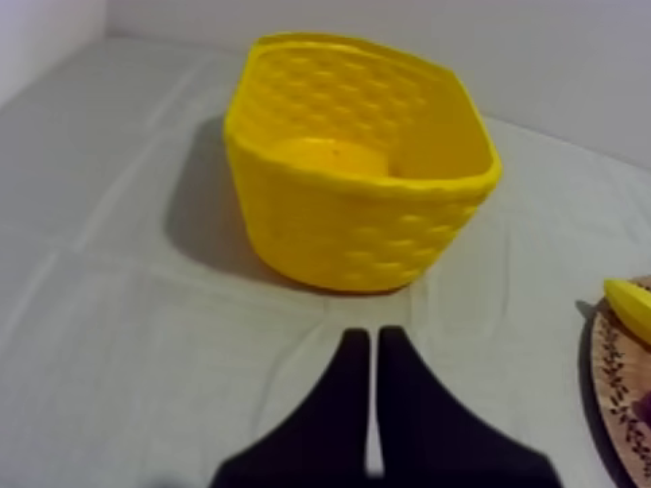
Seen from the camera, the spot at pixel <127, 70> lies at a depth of 62.0 cm.
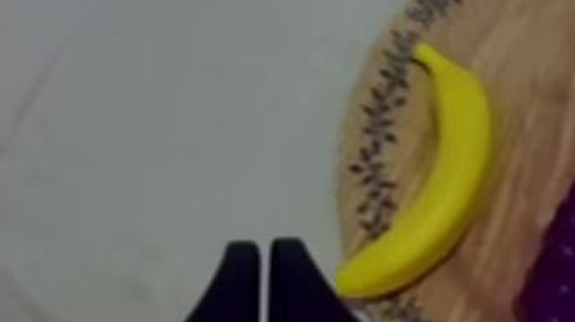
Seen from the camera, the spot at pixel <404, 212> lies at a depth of 37.5 cm.
